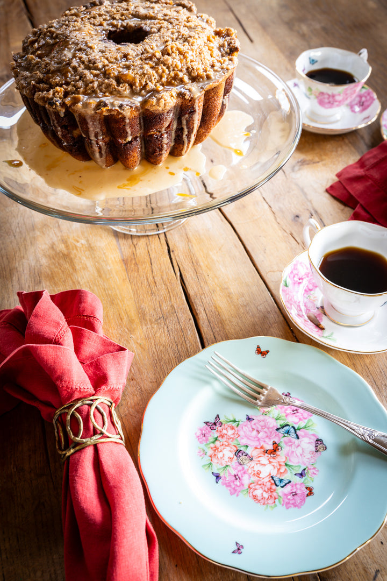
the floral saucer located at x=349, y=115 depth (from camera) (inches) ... 31.4
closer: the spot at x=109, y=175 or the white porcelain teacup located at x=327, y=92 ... spot at x=109, y=175
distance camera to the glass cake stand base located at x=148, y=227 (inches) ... 26.9
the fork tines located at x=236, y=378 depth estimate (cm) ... 53.4
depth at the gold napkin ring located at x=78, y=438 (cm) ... 47.5
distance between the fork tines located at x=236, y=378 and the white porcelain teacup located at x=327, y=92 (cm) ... 41.2
